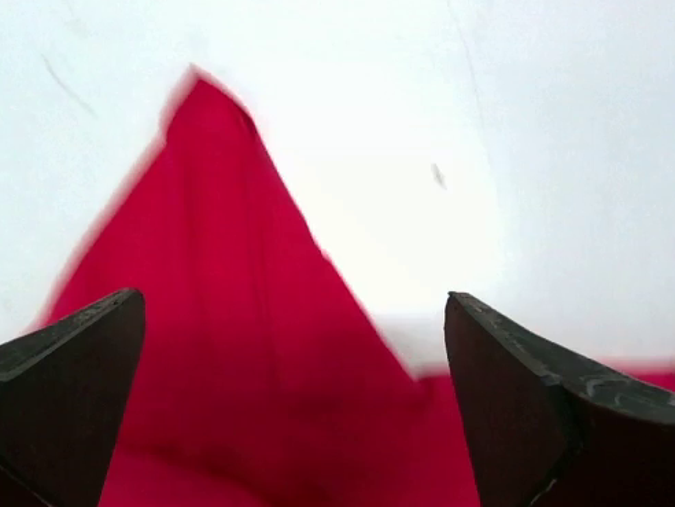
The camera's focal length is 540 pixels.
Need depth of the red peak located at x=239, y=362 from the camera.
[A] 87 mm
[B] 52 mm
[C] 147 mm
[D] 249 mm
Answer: D
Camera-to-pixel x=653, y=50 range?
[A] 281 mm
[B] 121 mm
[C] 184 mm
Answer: A
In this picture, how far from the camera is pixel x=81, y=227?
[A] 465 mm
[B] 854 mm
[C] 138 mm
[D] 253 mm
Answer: D
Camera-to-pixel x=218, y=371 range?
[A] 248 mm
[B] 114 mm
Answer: A
